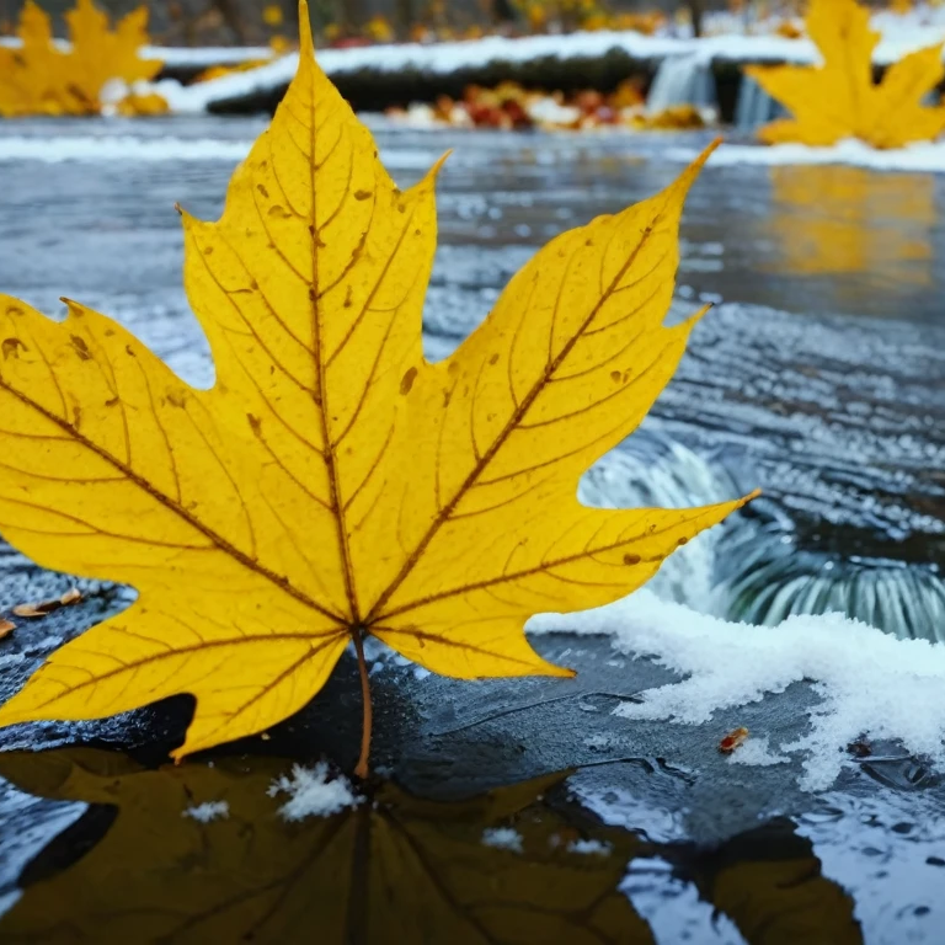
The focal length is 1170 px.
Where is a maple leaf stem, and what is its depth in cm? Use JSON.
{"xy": [366, 722], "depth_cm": 21.6}
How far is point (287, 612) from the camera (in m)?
0.21
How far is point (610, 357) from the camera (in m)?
0.21
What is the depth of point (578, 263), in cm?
20.1
